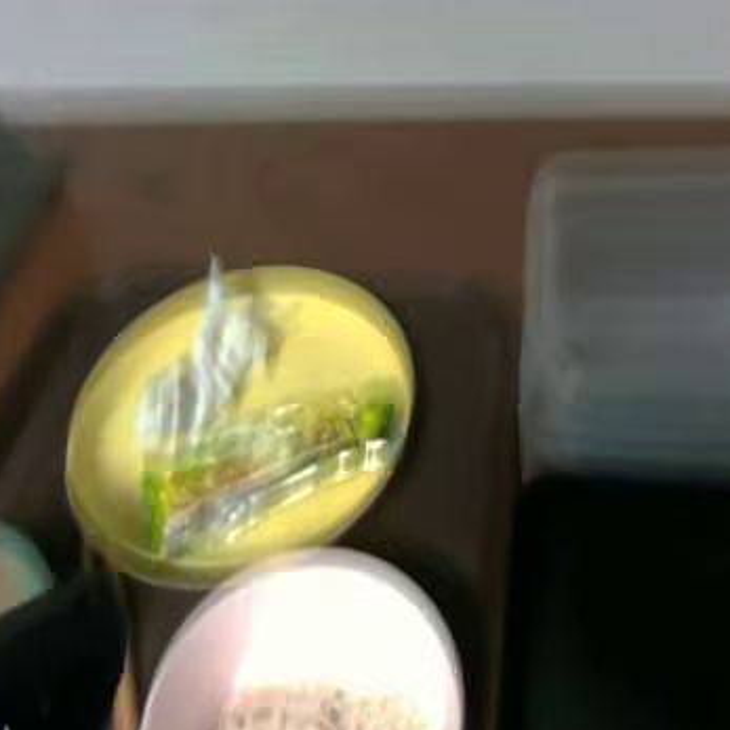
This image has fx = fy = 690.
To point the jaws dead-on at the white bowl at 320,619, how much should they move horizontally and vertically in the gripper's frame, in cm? 5.6 cm left and 14.6 cm down
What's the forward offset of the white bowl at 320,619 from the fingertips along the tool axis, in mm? 151 mm
